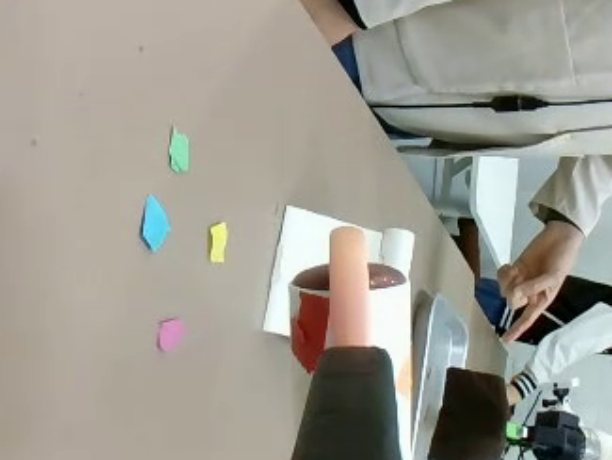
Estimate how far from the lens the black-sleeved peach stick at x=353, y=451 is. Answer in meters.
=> 0.107m
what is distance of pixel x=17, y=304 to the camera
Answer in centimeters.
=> 29.7cm
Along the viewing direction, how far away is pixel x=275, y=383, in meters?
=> 0.547m
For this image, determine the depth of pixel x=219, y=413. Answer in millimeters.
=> 467mm
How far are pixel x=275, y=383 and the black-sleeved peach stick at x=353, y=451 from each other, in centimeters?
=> 45.0cm
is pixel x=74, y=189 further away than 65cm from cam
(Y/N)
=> N
